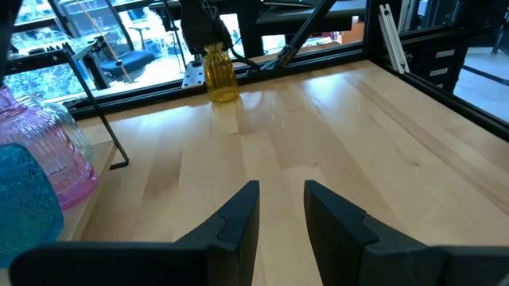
Considering the yellow vase at (218, 67) and the blue vase at (30, 211), which is farther from the gripper's fingertip position? Answer: the yellow vase
In the camera image, is the blue vase at (30, 211) up or down from the pink vase at (30, 128)? Answer: down
fingertips short of the pink vase at (30, 128) after moving the gripper 0.28 metres forward? (Y/N) Answer: N
To get to the pink vase at (30, 128) in this view, which way must the yellow vase at (218, 67) slide, left or right? Answer: left
